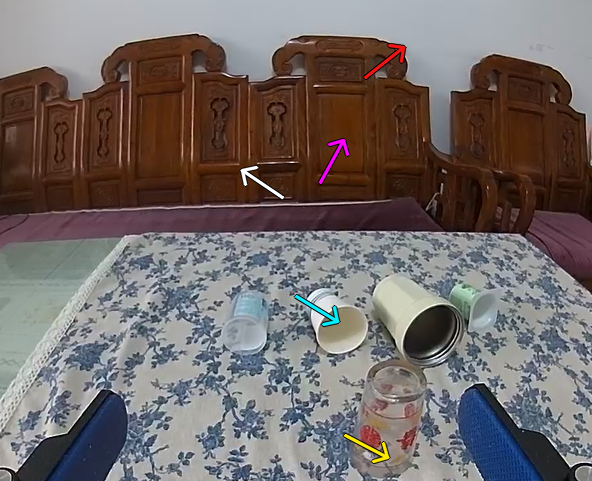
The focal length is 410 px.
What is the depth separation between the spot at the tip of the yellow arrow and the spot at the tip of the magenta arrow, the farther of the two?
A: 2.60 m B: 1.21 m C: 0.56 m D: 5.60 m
B: 1.21 m
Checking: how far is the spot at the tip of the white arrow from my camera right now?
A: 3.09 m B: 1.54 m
B: 1.54 m
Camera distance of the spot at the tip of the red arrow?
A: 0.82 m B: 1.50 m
B: 1.50 m
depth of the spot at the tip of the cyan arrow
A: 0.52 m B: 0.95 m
A: 0.52 m
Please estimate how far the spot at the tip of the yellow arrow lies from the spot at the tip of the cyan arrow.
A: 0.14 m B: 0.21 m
B: 0.21 m
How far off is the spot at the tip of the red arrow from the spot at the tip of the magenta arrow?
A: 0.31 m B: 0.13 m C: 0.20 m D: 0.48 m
D: 0.48 m
